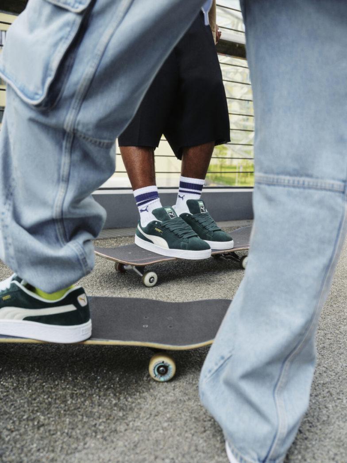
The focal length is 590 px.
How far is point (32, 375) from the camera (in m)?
1.58
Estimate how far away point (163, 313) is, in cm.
173.1
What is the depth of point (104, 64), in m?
1.32
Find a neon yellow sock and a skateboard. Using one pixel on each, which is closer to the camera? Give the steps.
Neon yellow sock: at (52, 294), depth ≈ 155.3 cm
Skateboard: at (148, 258), depth ≈ 221.2 cm
Depths: 155.3 < 221.2
Answer: neon yellow sock
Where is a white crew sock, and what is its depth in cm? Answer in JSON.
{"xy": [147, 203], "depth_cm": 229.9}
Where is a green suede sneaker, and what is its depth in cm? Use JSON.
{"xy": [171, 237], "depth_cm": 222.5}
